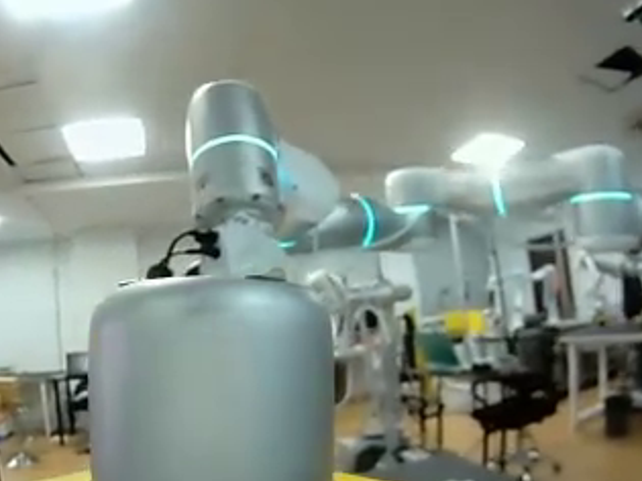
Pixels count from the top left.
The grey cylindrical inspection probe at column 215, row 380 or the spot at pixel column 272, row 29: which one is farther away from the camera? My answer is the spot at pixel column 272, row 29.
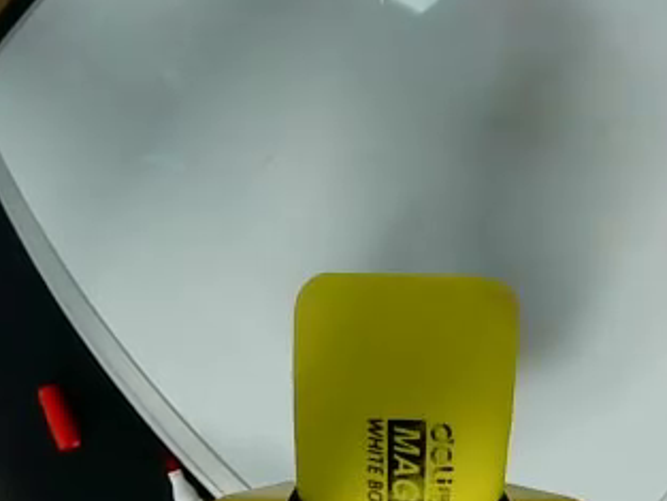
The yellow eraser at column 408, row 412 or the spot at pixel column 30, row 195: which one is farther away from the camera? My answer is the spot at pixel column 30, row 195.
